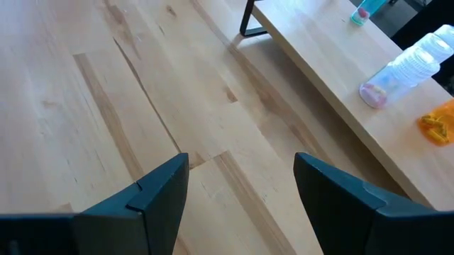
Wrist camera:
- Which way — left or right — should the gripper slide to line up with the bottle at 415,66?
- right
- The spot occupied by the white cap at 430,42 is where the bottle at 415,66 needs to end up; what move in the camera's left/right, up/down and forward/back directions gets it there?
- 4 cm right / 3 cm up / 3 cm forward
